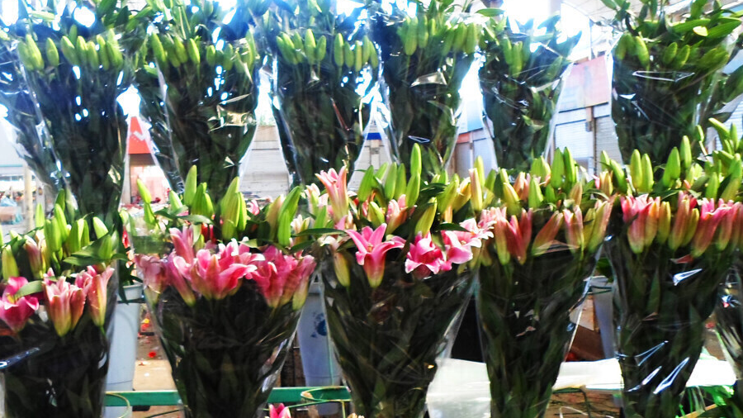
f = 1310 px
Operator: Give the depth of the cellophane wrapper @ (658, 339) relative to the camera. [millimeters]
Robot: about 2746 millimeters
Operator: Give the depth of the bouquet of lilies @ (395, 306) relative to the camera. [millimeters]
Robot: about 2507 millimeters
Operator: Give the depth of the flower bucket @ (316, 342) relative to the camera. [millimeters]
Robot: about 3625 millimeters
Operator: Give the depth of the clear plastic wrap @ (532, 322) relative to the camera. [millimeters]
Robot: about 2652 millimeters
